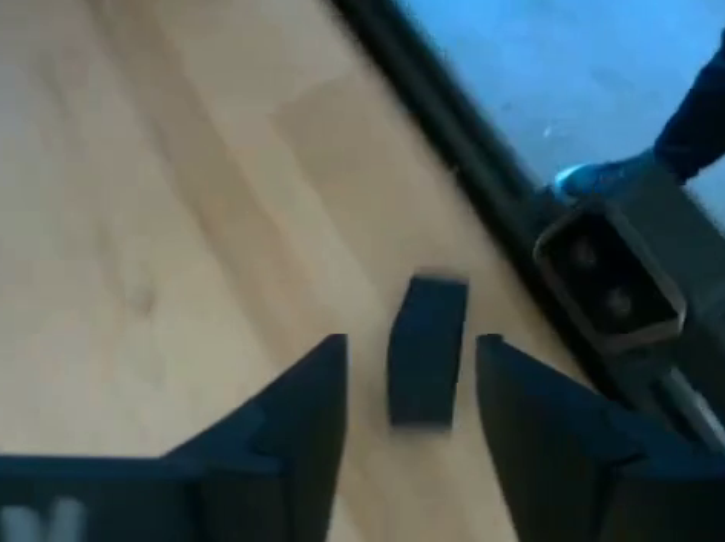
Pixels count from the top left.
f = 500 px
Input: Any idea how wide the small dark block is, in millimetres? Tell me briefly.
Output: It measures about 22 mm.
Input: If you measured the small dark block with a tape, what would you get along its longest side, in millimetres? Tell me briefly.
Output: Roughly 49 mm.
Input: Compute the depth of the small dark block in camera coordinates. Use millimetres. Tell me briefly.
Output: Close to 156 mm.
